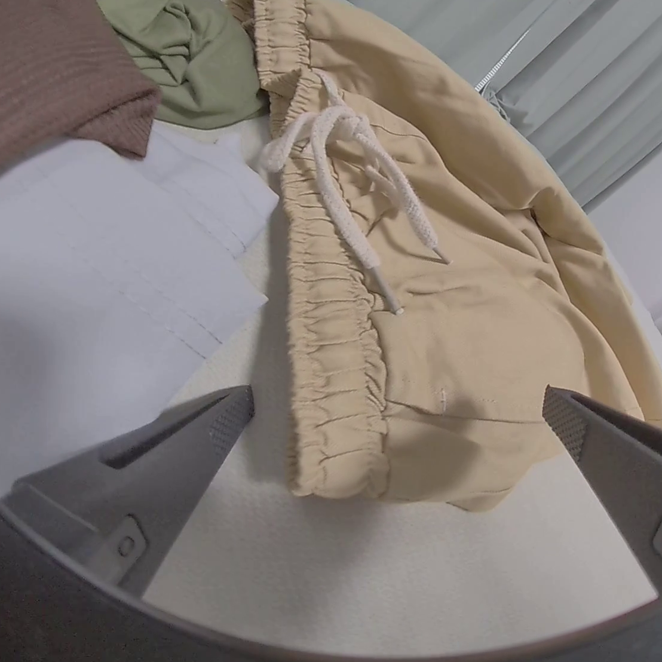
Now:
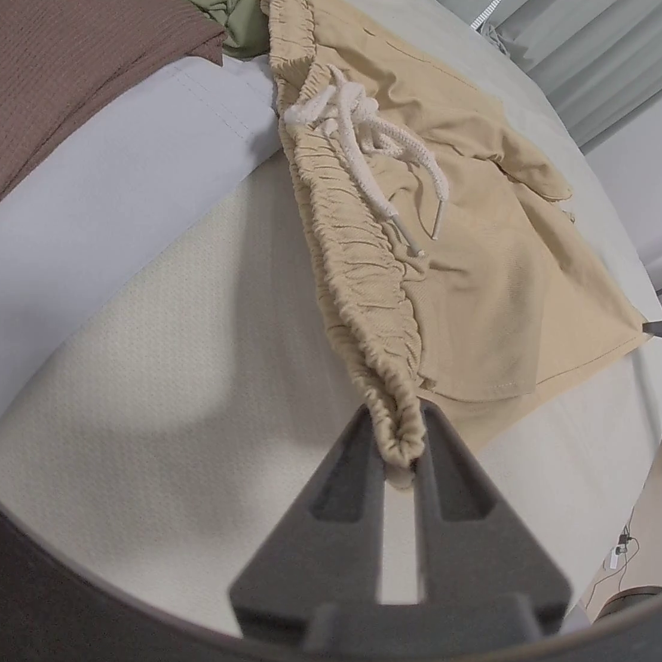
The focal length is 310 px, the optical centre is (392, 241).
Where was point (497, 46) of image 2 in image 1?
[498, 111]
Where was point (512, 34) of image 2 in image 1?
[513, 99]
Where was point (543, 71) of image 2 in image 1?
[543, 135]
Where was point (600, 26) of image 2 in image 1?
[599, 87]
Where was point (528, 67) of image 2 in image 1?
[528, 131]
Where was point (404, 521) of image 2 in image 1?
out of view
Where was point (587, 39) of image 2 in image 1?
[586, 100]
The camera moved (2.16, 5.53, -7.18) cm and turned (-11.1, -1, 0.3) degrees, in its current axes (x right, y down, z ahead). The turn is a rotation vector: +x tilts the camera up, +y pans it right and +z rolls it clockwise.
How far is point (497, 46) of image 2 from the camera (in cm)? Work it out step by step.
In image 1: (498, 111)
Lens distortion: too large to triangulate
Estimated depth ≈ 124.4 cm
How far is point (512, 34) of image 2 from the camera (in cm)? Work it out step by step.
In image 1: (513, 99)
Lens distortion: too large to triangulate
Estimated depth ≈ 119.2 cm
